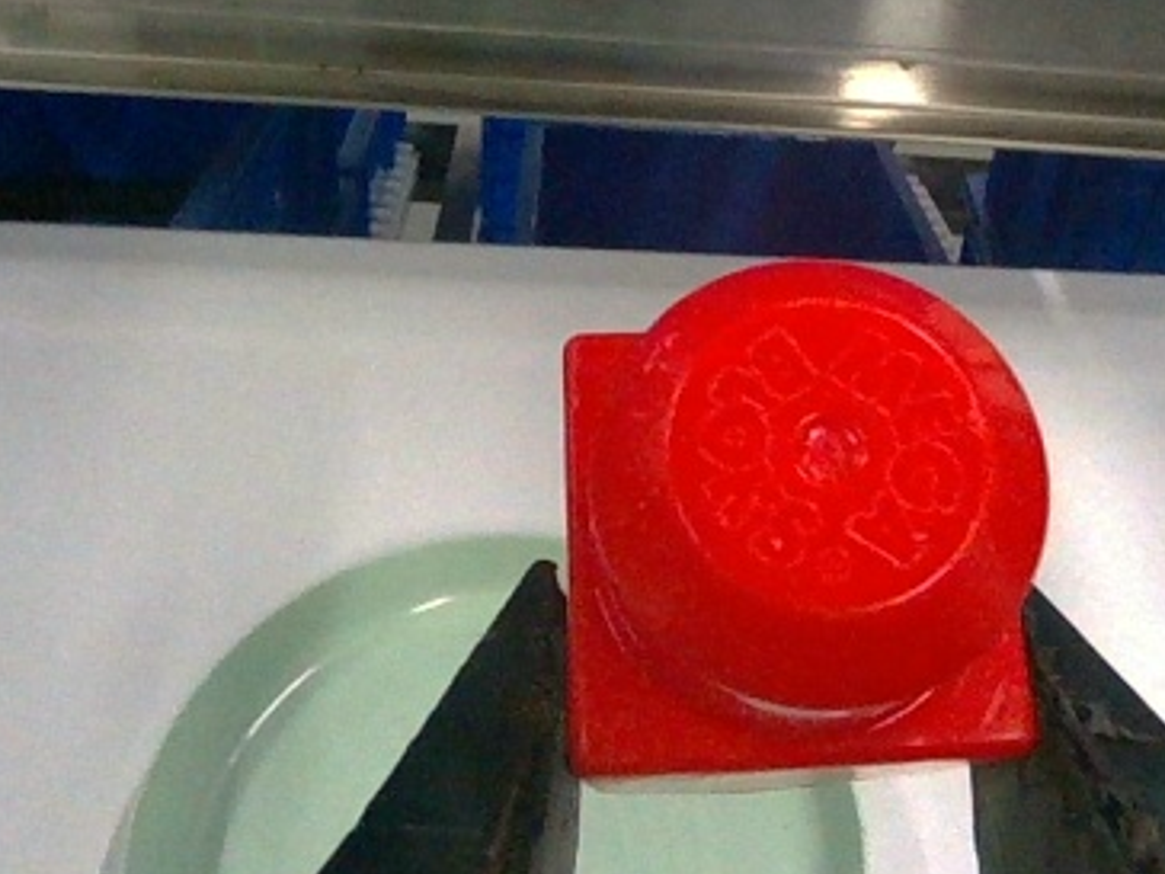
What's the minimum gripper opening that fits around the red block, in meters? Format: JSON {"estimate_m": 0.031}
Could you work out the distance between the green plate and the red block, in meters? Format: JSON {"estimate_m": 0.298}
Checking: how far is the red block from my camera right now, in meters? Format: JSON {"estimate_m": 0.074}
